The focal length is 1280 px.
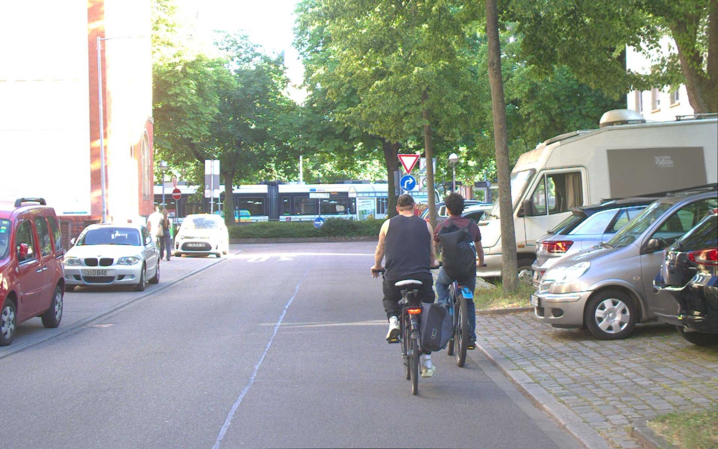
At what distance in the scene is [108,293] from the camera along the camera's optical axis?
26433 mm

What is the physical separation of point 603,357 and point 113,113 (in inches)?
1189

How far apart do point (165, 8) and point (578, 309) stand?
46626 mm

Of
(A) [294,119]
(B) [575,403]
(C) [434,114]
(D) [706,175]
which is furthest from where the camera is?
(A) [294,119]

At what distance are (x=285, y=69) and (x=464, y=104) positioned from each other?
33.8 meters

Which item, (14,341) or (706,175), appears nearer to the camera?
(14,341)

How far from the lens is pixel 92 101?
4388 cm

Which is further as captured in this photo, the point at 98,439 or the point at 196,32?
the point at 196,32

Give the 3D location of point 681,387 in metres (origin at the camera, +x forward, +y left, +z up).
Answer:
(10.94, -2.77, -1.42)

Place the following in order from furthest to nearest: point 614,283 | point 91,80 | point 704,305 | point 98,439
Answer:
point 91,80 → point 614,283 → point 704,305 → point 98,439

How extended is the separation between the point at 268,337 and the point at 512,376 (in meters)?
4.70

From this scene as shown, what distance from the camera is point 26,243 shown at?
1673 centimetres

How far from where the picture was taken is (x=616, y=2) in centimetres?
1815

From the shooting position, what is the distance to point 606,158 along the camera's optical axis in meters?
21.4

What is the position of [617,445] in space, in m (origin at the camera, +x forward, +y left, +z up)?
(8.48, -1.72, -1.48)

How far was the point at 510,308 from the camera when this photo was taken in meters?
19.5

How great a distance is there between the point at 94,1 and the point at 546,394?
117 feet

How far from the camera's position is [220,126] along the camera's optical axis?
211 feet

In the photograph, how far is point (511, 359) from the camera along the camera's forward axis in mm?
13946

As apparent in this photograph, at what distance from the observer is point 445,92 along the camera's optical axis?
33.0 meters

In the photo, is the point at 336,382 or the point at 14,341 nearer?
the point at 336,382

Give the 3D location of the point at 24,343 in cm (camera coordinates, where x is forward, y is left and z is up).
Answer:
(1667, 432, -159)

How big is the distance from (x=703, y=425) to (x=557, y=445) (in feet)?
3.26
